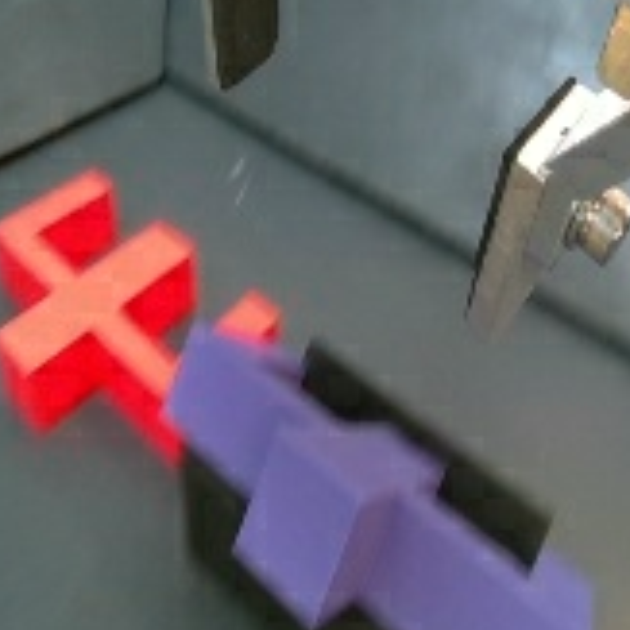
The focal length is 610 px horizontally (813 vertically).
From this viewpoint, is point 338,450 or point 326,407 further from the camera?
point 326,407

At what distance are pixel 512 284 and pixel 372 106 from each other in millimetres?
333

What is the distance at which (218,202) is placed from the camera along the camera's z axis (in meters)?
0.421

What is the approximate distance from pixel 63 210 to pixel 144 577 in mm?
177

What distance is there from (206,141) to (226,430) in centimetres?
28.5

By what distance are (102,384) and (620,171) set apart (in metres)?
0.266

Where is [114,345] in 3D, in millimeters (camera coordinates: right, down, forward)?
(-95, 11, 286)

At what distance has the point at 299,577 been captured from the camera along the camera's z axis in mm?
171

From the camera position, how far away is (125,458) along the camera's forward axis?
0.941ft

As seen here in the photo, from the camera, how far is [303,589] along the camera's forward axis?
170mm

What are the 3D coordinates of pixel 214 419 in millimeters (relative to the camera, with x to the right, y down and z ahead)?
(-37, 29, 227)

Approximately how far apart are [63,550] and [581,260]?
12.13 inches

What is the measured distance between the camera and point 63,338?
0.939 feet

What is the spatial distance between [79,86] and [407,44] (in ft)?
0.831

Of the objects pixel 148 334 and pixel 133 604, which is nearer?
pixel 133 604

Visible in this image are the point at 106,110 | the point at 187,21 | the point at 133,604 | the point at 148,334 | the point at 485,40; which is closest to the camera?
the point at 133,604

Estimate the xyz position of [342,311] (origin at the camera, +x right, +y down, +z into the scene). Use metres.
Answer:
(0.016, -0.002, 0.362)

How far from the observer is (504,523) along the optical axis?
0.244 m

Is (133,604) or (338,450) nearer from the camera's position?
(338,450)

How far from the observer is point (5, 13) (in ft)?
1.424

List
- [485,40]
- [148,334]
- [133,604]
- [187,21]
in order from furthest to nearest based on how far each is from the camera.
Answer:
[187,21], [485,40], [148,334], [133,604]

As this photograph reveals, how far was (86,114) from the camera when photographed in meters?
0.470

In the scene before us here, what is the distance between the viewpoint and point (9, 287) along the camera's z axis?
344mm
